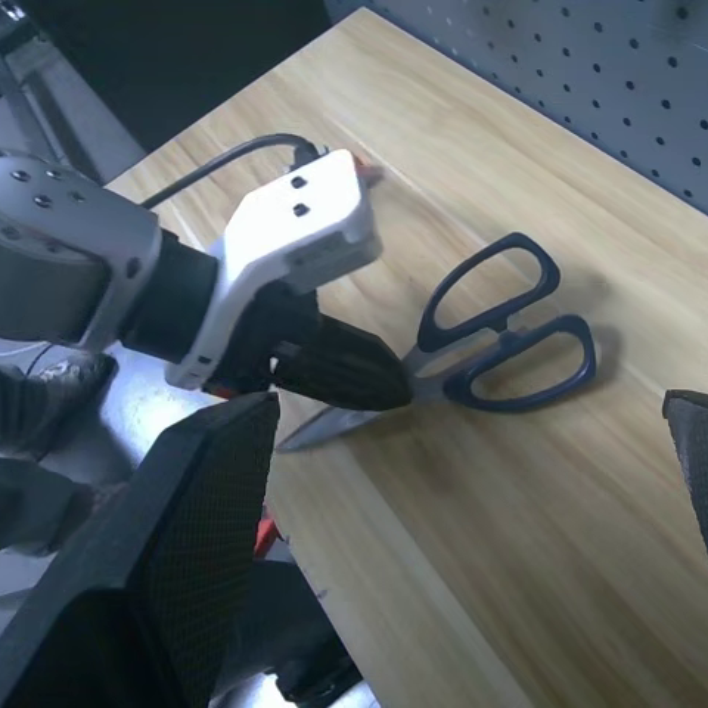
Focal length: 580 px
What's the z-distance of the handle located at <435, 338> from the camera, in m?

Roughly 0.320 m from the viewpoint.

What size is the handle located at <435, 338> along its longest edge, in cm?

Approximately 9.1 cm.

